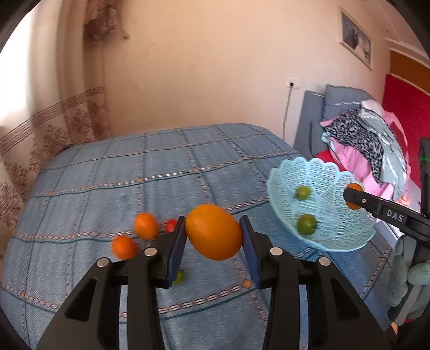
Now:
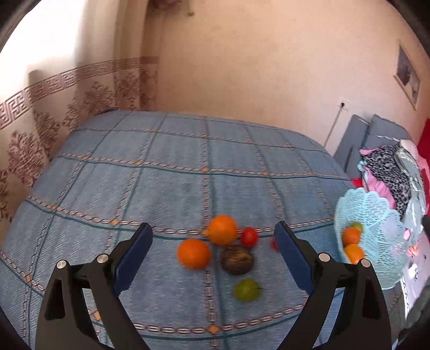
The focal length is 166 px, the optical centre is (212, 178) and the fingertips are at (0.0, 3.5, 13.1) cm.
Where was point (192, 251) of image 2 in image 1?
[122, 247]
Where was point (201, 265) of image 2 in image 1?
[131, 257]
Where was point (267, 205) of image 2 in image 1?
[195, 197]
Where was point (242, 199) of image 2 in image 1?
[171, 197]
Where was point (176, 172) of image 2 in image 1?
[116, 187]
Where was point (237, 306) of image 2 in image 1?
[167, 290]
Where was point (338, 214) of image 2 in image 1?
[273, 188]
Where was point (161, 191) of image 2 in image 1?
[104, 205]
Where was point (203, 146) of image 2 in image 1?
[139, 160]
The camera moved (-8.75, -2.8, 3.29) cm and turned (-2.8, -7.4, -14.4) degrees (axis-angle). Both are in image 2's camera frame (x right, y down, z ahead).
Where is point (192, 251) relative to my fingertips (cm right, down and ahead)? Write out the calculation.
In image 1: (122, 247)
Lens distortion: too large to triangulate
Estimated depth ~ 15.4 cm
Right of the camera ~ -2.1 cm
Down from the camera ~ 7.3 cm
From the fingertips = (right, down, depth) - fingertips = (-2.1, 7.3, 15.4) - (0.0, 3.5, 13.1) = (-2.1, 3.8, 2.3) cm
Is that point where the fingertips would close? no
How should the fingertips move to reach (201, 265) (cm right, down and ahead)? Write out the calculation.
In image 1: (131, 257)
Lens distortion: too large to triangulate
Estimated depth ~ 15.5 cm
Right of the camera ~ -1.1 cm
Down from the camera ~ 8.9 cm
From the fingertips = (right, down, depth) - fingertips = (-1.1, 8.9, 15.5) - (0.0, 3.5, 13.1) = (-1.1, 5.4, 2.4) cm
Is that point where the fingertips would close? no
